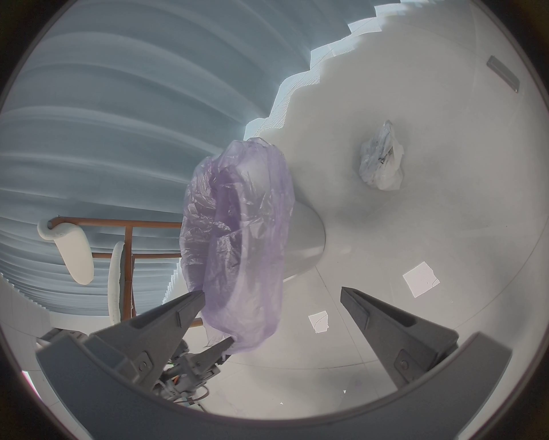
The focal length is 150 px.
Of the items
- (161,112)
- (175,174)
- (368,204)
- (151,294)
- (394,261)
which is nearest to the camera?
(394,261)

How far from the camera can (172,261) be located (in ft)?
3.208

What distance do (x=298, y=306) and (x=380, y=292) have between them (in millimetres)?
205

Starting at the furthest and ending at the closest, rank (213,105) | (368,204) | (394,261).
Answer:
1. (213,105)
2. (368,204)
3. (394,261)

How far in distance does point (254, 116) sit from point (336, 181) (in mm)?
398

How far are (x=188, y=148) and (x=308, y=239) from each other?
21.88 inches

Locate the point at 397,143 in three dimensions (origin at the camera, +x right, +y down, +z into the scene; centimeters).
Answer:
(19.1, -11.8, 17.0)

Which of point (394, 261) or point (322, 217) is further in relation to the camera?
point (322, 217)

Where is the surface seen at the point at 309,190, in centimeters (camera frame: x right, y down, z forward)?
(9.0, -7.4, 35.8)

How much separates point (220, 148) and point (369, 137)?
466 mm

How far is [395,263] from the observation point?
0.213 m

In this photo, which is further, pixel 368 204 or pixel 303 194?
pixel 303 194

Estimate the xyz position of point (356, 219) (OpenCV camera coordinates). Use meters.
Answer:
(0.167, -0.001, 0.274)

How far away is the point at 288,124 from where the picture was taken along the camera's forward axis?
0.422 m

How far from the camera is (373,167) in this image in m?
0.216

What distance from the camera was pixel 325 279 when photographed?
307 millimetres

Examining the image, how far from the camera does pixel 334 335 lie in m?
0.271

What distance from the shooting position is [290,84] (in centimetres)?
41.9

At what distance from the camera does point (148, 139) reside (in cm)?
38.4

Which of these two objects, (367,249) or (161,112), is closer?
(367,249)

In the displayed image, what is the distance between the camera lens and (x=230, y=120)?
0.469m

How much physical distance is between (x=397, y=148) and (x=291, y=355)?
0.551 metres

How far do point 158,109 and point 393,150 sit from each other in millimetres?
573
